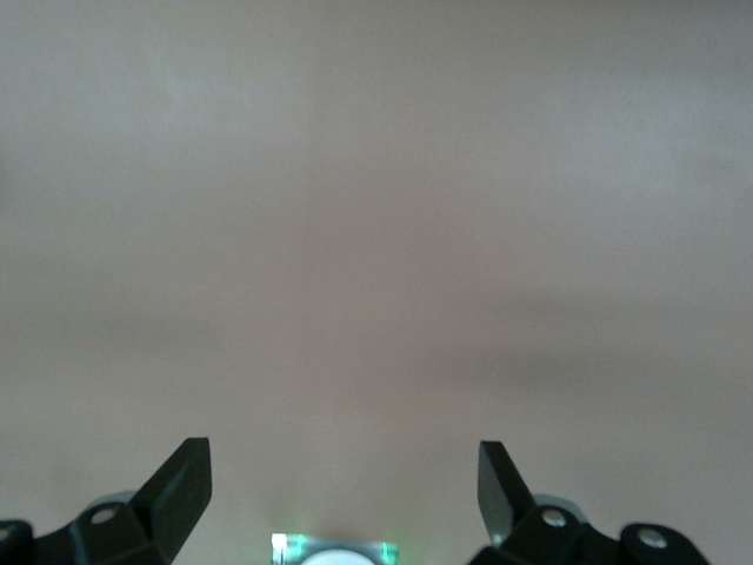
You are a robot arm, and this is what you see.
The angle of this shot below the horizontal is 77°.
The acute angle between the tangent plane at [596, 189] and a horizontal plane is 0°.
